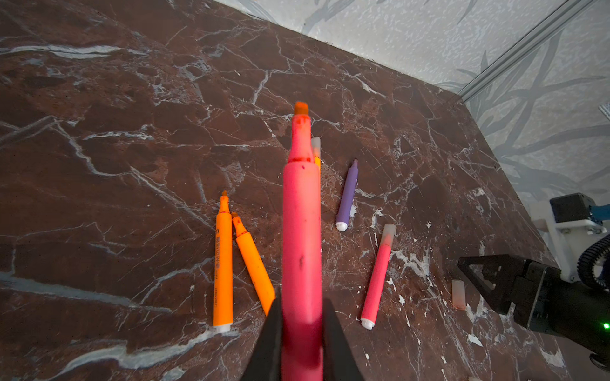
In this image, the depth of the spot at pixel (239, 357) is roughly 0.18 m.
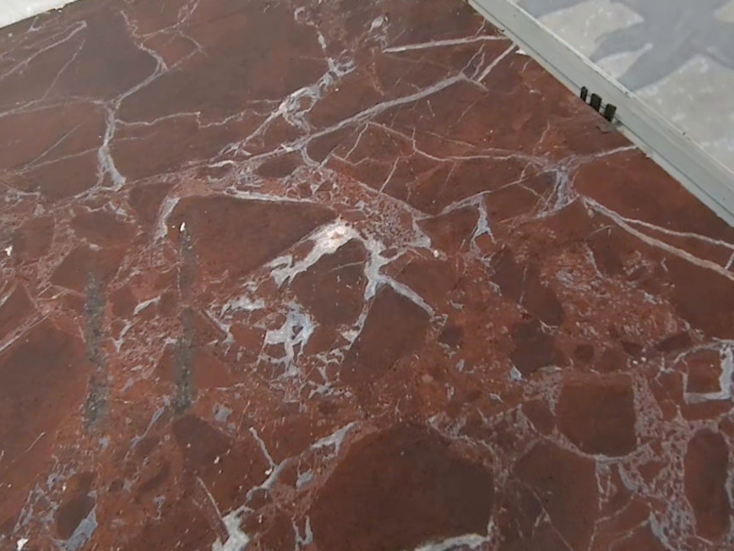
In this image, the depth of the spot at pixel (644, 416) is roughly 0.24 m.
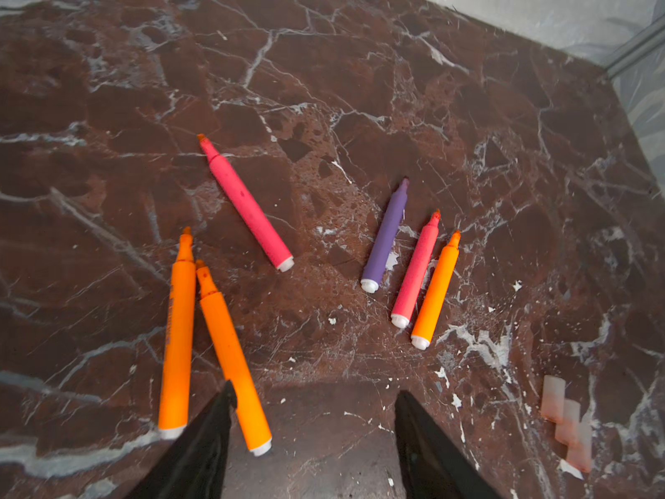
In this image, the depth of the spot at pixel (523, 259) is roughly 0.33 m.
